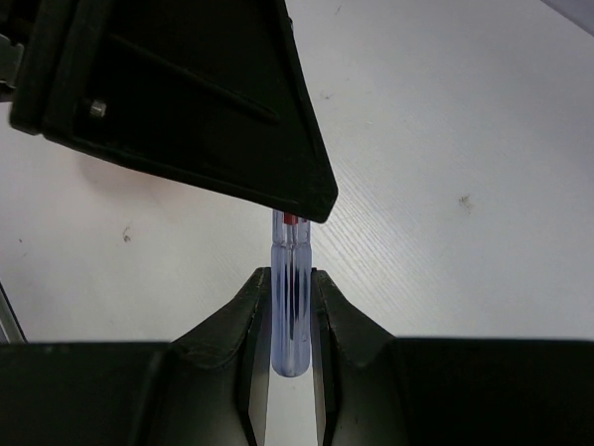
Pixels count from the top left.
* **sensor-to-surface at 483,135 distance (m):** 0.419
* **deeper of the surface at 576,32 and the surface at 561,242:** surface at 576,32
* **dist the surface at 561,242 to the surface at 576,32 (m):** 0.261
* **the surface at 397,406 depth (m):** 0.032
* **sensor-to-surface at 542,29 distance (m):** 0.457
